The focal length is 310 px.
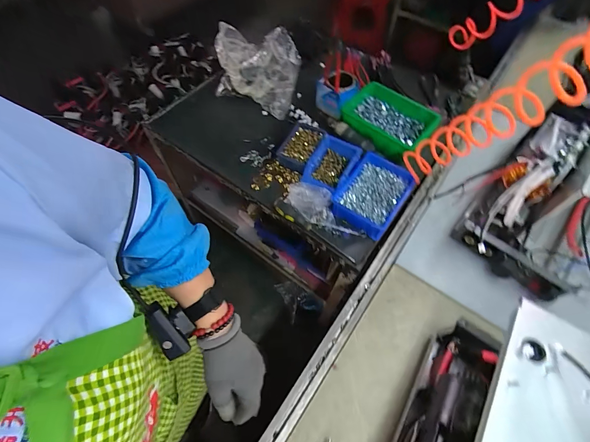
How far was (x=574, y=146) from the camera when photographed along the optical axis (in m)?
0.704

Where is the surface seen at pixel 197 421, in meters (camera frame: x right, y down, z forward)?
(-0.342, 0.706, 1.090)

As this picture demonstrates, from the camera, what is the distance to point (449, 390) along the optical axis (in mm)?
528

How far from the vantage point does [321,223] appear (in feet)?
2.565

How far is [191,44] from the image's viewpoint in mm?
1820

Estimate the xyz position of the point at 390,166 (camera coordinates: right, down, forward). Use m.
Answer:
(0.254, -0.145, 0.814)

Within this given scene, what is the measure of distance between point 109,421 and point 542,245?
0.912m

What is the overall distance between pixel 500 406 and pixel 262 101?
2.944ft

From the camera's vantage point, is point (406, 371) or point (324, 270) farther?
point (324, 270)

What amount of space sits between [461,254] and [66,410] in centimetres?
78.6

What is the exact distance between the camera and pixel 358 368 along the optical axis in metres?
0.631

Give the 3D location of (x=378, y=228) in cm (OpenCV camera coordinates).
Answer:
(19.5, 1.7, 71.1)

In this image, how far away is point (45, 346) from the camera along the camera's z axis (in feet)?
0.560

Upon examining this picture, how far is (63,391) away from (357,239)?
0.655 metres

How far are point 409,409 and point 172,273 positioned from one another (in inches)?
20.42

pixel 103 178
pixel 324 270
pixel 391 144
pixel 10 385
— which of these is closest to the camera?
pixel 10 385

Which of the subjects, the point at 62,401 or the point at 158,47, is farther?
the point at 158,47

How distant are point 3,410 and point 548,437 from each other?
525mm

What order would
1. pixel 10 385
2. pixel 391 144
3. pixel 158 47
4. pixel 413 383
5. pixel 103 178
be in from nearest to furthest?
pixel 10 385 → pixel 103 178 → pixel 413 383 → pixel 391 144 → pixel 158 47

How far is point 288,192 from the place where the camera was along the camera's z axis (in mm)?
829

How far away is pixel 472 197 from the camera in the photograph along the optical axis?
760mm

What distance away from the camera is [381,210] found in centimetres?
77.7

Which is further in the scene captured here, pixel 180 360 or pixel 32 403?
pixel 180 360
